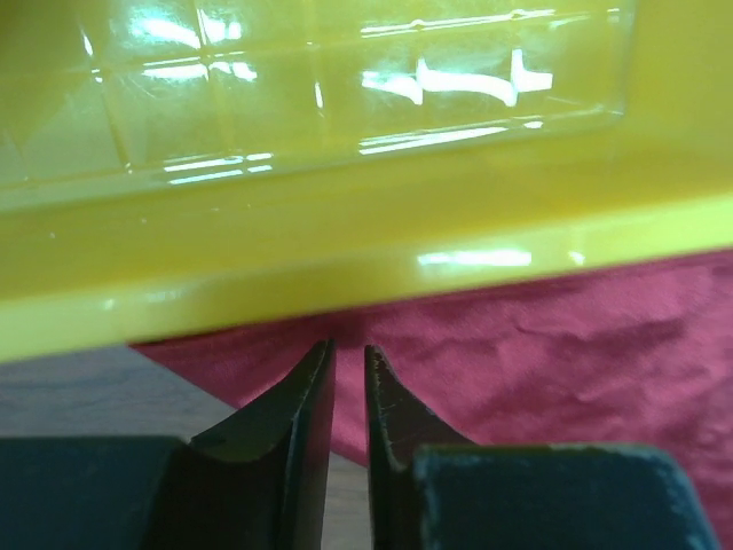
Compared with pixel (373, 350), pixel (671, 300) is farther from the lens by 3.9 cm.
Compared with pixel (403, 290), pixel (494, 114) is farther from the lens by 4.5 cm.
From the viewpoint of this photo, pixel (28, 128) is 12.0 cm away.
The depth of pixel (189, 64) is 12.1 cm.
